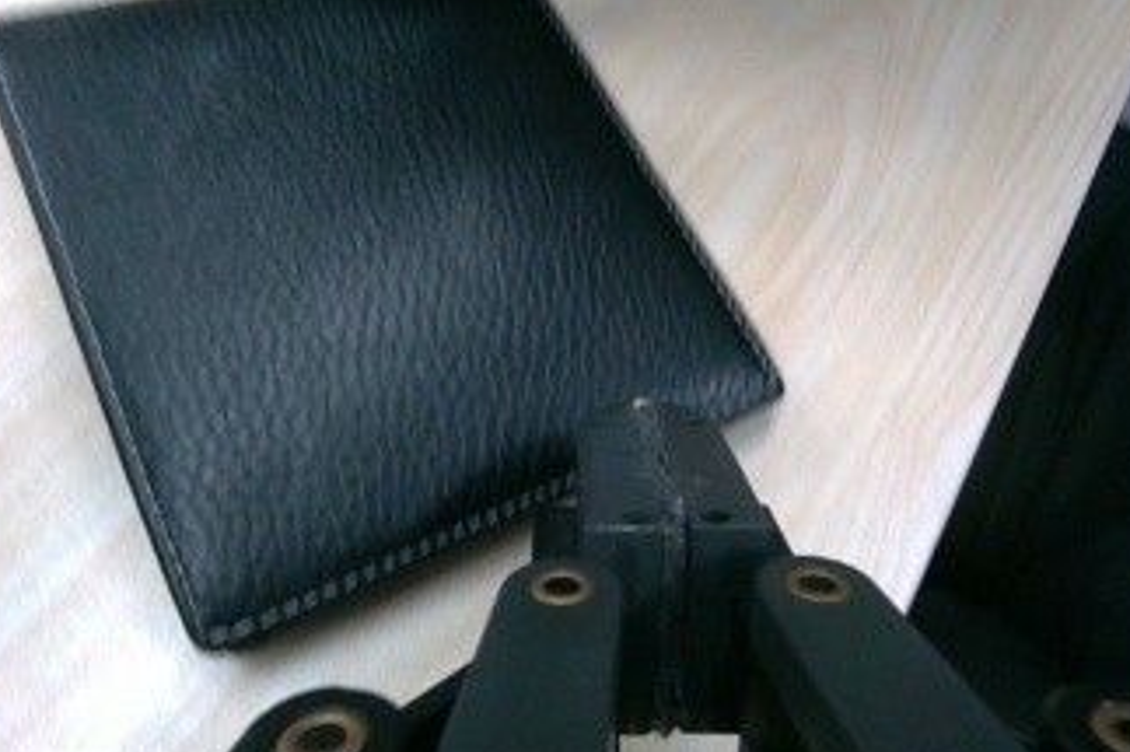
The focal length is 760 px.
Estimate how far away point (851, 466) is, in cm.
13.6
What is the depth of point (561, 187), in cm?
13.1
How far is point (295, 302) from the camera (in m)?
0.115
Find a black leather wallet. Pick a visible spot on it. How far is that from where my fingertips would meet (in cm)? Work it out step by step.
Where the fingertips would meet: at (645, 460), depth ≈ 11.4 cm
Black leather wallet: at (383, 267), depth ≈ 12.0 cm
Forward = object depth − fingertip depth = 12.0 − 11.4 = 0.6 cm
Right of the fingertips ≈ -4.1 cm
Down from the fingertips ≈ -3.0 cm
Distance = √(forward² + right² + down²) = √(0.6² + (-4.1)² + (-3.0)²) = 5.1 cm
